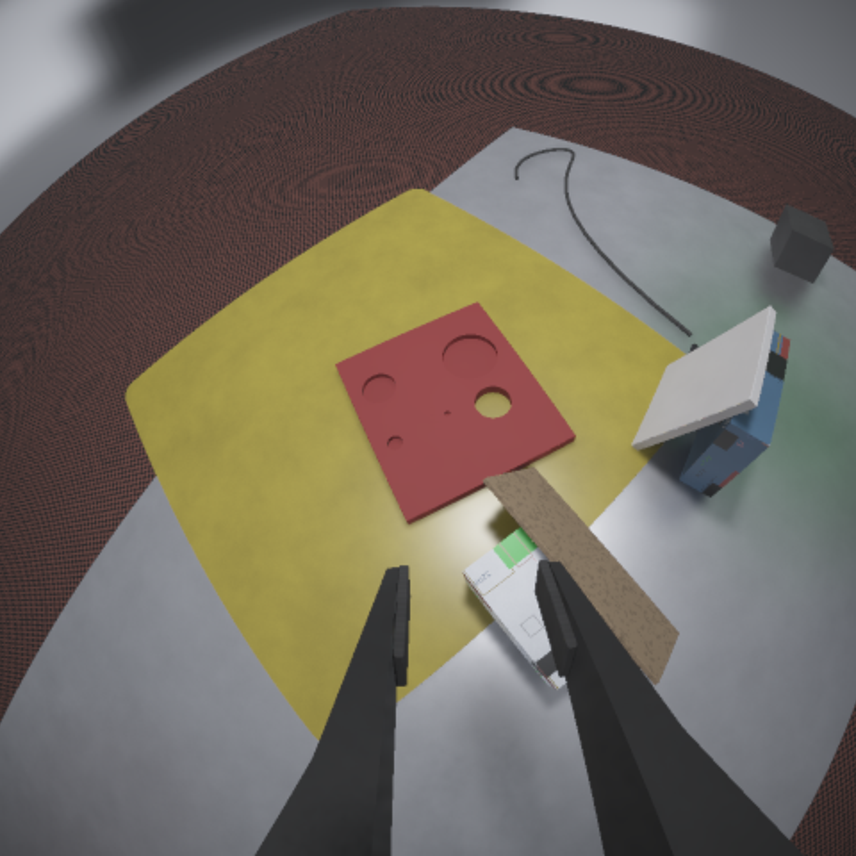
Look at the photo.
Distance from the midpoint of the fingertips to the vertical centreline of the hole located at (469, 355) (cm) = 22.3
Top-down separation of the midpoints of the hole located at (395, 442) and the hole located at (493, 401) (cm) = 8.6
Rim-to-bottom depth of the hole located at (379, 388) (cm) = 0.5
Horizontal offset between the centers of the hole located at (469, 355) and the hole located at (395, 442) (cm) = 10.2
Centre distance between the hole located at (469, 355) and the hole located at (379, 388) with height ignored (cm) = 8.4
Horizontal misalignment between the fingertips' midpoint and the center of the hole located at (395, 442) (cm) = 15.6
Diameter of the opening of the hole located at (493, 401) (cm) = 3.0
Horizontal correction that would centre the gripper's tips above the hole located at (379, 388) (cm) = 21.0
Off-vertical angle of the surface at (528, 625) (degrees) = 90
